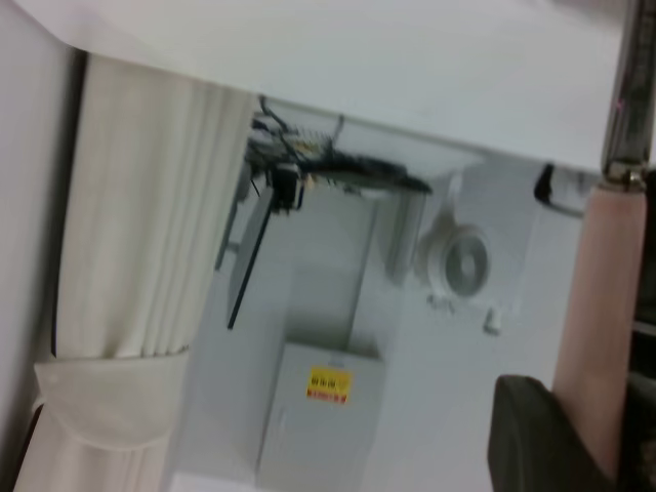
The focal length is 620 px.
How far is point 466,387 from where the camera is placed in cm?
311.2

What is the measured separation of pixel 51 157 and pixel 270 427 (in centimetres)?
259.6

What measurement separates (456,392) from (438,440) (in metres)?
0.260

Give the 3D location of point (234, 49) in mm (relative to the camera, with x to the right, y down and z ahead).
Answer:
(-72, -166, 514)

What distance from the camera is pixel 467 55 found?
0.412 meters

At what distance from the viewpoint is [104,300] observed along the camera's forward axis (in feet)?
2.351

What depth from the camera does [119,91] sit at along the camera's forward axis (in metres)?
0.679

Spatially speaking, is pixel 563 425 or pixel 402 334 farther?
pixel 402 334

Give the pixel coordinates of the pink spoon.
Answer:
(605, 308)

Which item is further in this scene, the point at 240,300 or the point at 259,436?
the point at 259,436

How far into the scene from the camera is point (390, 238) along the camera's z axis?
9.979 ft

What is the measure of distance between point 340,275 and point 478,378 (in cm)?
85.6

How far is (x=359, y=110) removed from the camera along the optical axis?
640 mm

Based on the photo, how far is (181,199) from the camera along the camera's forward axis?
0.735 m

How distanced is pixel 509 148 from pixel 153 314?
1.470ft

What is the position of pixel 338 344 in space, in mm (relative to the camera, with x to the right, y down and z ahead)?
(81, 464, 3086)

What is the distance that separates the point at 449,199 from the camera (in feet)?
8.086

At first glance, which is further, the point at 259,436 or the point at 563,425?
the point at 259,436
